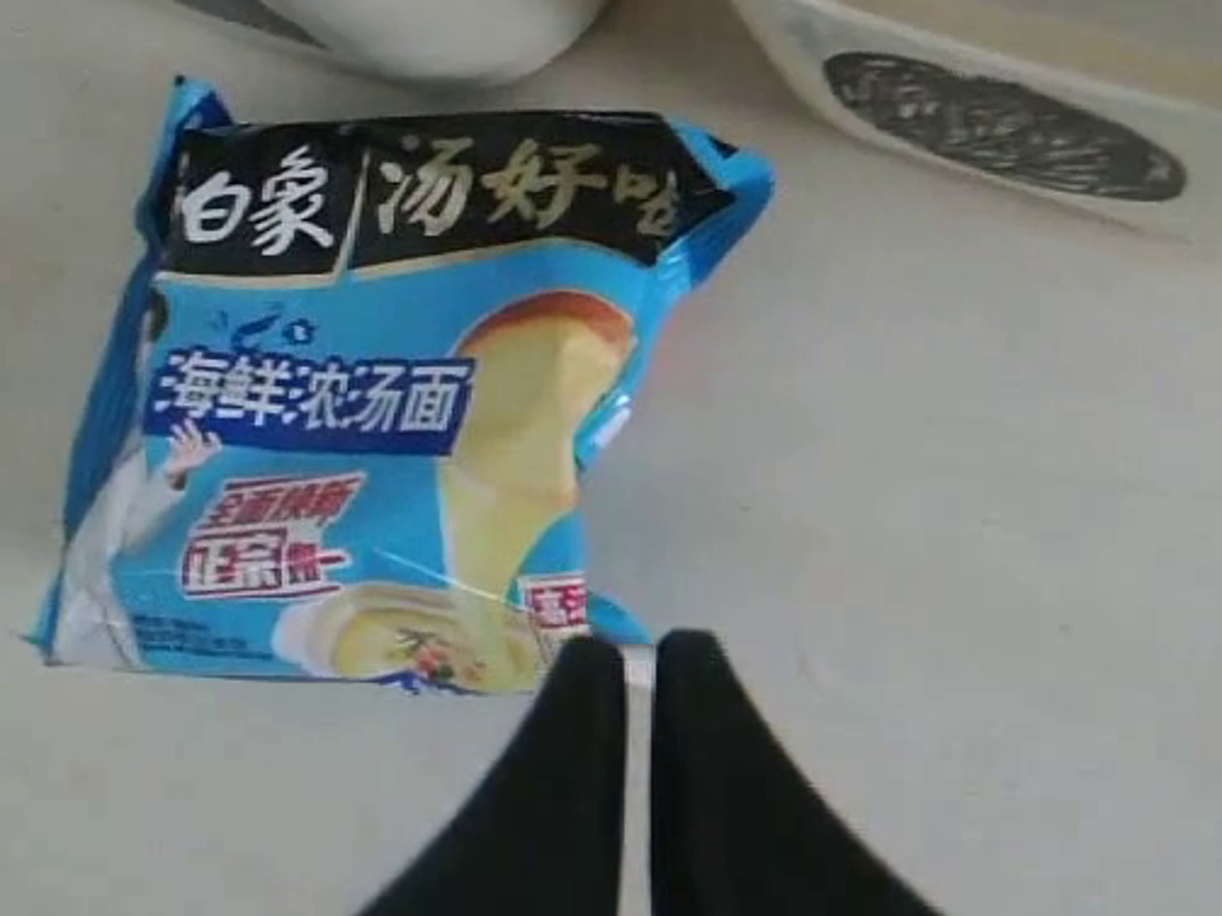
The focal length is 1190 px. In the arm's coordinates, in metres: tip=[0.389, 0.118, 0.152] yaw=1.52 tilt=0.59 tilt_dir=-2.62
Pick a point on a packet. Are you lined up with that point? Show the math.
Packet: pixel (385, 334)
Spot straight below the gripper: (866, 634)
Error right in the picture ≈ -0.096 m
Error up in the picture ≈ 0.062 m
Picture right, in the arm's axes = (cos(yaw), sin(yaw)) = (cos(1.52), sin(1.52)) = (0.051, 0.999)
Picture up, in the arm's axes = (-sin(yaw), cos(yaw)) = (-0.999, 0.051)
Move = error right * picture right + error up * picture up = -0.096 * (0.051, 0.999) + 0.062 * (-0.999, 0.051) = (-0.067, -0.093) m
Goal = tip + move = (0.389, 0.118) + (-0.067, -0.093) = (0.322, 0.025) m
Distance to move = sqrt((-0.067)^2 + (-0.093)^2) = 0.115 m
Lined up (within 0.02 m)? 0.115 >= 0.02, so no
